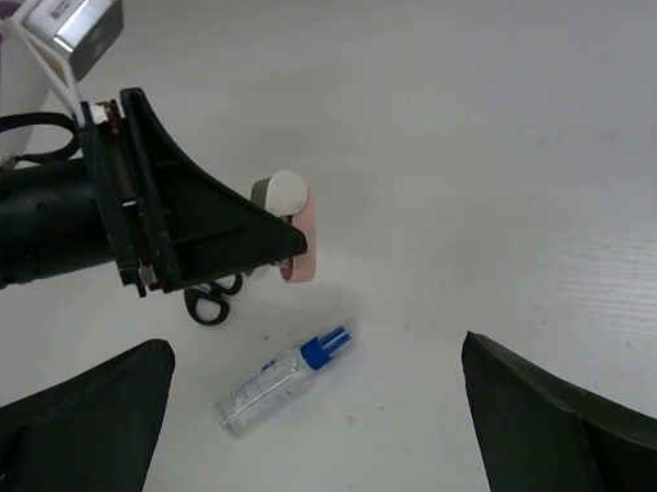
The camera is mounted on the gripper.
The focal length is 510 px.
Q: distance from camera to the bottle?
A: 38.7cm.
Q: I'm curious how wide the bottle is.
A: 3.4cm.
Q: The bottle, length end to end?
A: 13.0cm.
